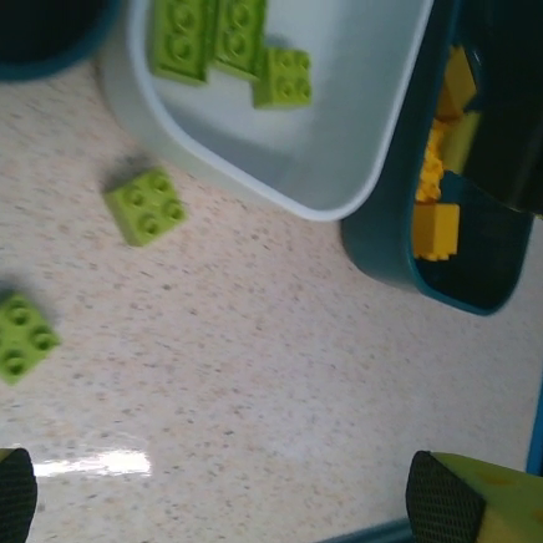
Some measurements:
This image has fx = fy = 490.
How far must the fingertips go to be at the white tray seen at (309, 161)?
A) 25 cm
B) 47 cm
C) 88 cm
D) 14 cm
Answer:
A
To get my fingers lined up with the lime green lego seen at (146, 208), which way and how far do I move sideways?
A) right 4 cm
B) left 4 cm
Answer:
B
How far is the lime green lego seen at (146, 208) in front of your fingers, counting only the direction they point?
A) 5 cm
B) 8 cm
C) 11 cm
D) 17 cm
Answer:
D
